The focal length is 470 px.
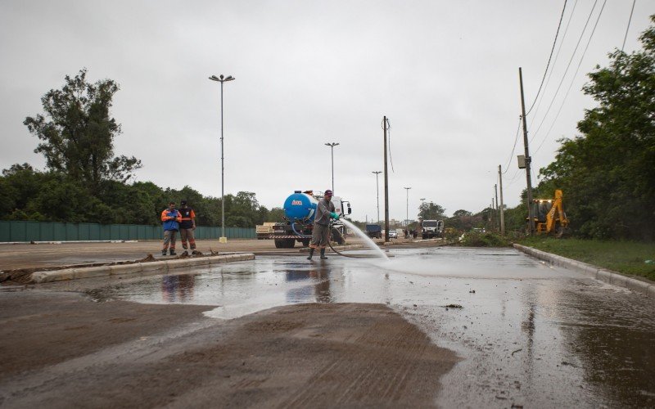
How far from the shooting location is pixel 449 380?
301 centimetres

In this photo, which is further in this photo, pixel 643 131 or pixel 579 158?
pixel 579 158

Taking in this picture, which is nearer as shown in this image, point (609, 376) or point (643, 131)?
point (609, 376)

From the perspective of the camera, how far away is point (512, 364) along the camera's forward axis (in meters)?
3.38

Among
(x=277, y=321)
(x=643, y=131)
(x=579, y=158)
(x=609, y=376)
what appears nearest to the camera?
(x=609, y=376)

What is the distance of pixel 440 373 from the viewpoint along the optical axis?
124 inches

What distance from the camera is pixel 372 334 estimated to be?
4.25 metres

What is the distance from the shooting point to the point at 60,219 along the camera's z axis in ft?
156

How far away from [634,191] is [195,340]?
21768 millimetres

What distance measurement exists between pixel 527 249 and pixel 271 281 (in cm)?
1651

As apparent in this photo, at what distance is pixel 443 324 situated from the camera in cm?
473

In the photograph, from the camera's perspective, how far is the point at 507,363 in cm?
340

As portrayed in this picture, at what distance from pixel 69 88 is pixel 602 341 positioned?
61.6 m

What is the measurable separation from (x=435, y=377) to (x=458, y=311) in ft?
8.29

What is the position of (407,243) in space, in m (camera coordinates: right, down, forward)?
(5.89, 2.87, 34.84)

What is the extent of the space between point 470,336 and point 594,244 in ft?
62.7

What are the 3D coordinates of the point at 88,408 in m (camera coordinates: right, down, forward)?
(-1.25, 1.07, 2.46)

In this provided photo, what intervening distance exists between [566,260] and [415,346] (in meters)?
10.7

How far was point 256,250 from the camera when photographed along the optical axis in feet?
71.6

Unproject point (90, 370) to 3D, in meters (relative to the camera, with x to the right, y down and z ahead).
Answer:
(-1.54, 1.08, 3.06)

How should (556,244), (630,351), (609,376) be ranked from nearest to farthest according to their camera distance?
(609,376), (630,351), (556,244)

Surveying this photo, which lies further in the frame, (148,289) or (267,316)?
(148,289)

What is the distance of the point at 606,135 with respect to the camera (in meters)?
20.6
